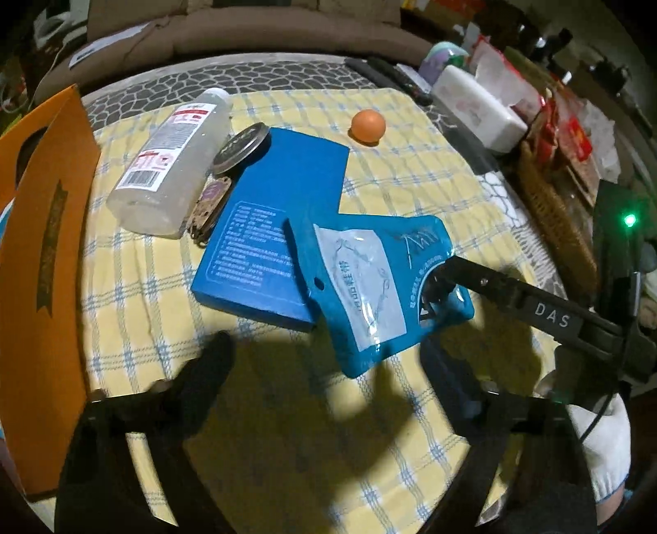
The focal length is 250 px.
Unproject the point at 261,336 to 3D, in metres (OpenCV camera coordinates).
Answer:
(-0.040, 0.045, 0.149)

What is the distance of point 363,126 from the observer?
0.24 m

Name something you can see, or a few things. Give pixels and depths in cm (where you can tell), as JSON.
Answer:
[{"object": "yellow checked cloth", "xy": [410, 173], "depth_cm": 25.2}, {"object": "orange ball", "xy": [368, 126], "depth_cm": 23.8}, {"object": "round tin", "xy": [242, 148], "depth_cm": 16.8}, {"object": "blue box", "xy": [279, 197], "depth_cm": 16.7}, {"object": "orange carton", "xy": [41, 287]}, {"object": "clear bottle", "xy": [168, 160]}]

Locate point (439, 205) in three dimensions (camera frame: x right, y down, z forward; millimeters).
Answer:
(118, -62, 241)

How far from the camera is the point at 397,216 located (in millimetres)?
216

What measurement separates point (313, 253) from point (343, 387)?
86 mm

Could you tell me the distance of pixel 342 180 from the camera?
7.51 inches

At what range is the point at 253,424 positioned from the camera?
123 millimetres

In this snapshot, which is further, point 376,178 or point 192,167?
point 376,178

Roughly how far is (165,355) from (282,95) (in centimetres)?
31.1

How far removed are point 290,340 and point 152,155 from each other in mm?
165

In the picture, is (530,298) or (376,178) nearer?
(530,298)

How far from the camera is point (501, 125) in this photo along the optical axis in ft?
0.92

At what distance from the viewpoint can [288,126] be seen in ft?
0.78

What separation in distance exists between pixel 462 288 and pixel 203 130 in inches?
9.96

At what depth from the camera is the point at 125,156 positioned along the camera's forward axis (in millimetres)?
175

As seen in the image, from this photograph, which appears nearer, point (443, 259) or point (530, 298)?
point (530, 298)

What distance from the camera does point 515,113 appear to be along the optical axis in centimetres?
29.4
